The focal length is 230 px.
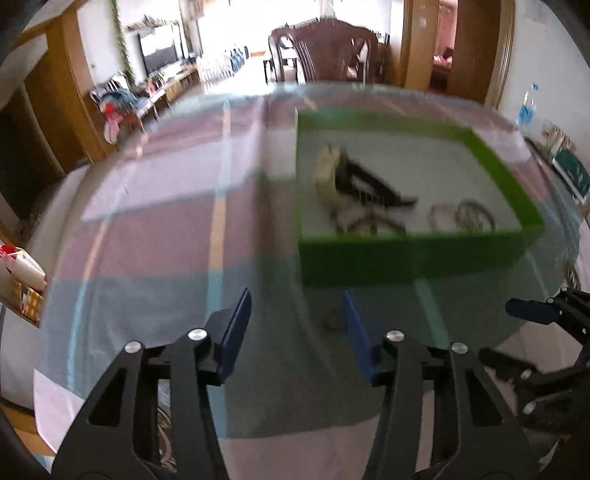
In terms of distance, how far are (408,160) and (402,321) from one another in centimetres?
23.7

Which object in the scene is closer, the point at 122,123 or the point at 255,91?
the point at 255,91

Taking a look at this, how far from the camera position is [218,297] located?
19.2 cm

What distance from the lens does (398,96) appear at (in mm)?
490

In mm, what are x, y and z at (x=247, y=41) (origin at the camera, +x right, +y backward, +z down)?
(-1048, -3592, -4265)

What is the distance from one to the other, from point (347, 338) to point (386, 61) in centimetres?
263.7

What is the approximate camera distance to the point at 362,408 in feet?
0.421

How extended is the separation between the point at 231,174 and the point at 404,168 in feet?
0.799

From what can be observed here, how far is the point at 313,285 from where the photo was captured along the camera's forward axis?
7.49 inches

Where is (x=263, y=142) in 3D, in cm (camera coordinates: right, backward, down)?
(-4.9, -32.3, -14.0)

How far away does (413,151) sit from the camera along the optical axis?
0.964ft

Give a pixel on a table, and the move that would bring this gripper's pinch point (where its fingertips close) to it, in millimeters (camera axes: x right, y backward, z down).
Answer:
(155,236), offset (-170, -108, -32)

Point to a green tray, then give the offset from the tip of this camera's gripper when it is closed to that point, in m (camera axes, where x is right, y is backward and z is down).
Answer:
(406,255), offset (0.082, -0.022, -0.020)

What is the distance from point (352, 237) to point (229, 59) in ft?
15.468

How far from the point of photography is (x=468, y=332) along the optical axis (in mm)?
152

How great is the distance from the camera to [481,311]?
16.1 centimetres

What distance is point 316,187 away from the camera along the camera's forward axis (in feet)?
0.716

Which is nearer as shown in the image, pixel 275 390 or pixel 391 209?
pixel 275 390

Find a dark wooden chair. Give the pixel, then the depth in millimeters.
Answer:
(325, 48), 677 millimeters

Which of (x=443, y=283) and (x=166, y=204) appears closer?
(x=443, y=283)
